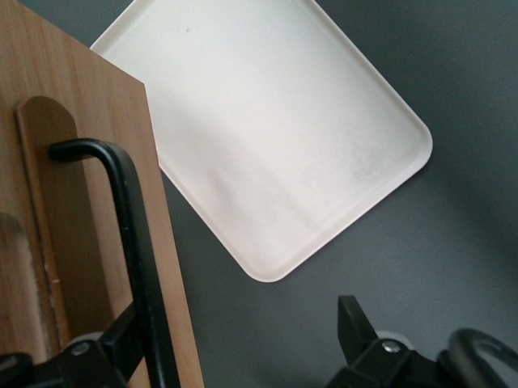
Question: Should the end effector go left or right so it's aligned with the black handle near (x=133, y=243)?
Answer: My answer: left.

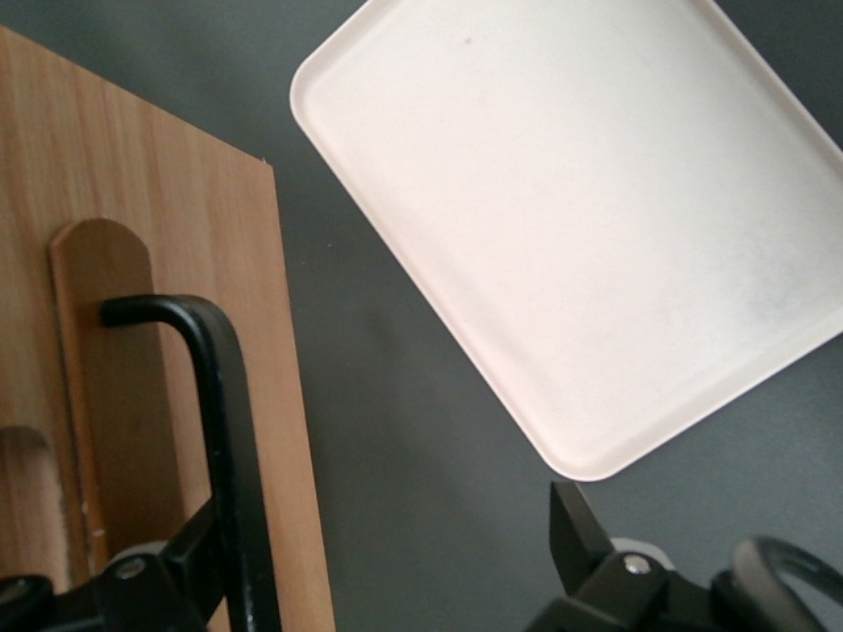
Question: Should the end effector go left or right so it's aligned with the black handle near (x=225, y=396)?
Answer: My answer: left.

